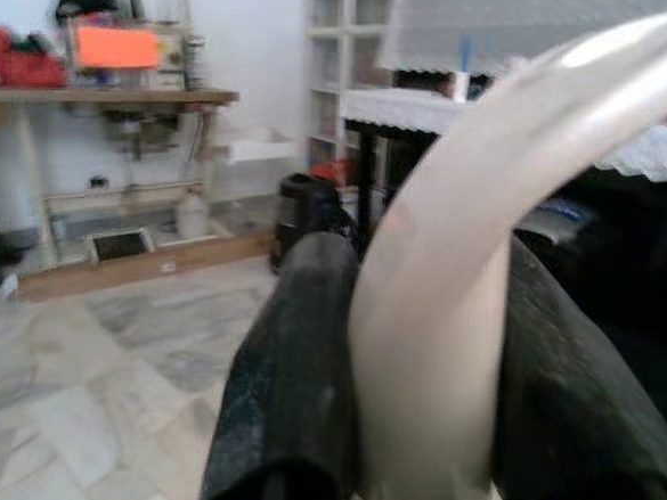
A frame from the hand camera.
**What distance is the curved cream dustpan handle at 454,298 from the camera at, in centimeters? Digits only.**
8.9

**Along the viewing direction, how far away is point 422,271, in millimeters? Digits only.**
91

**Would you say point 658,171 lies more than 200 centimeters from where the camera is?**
no

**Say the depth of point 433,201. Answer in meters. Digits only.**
0.094

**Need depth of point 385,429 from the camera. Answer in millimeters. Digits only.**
69

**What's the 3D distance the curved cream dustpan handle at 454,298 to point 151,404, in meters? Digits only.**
1.224

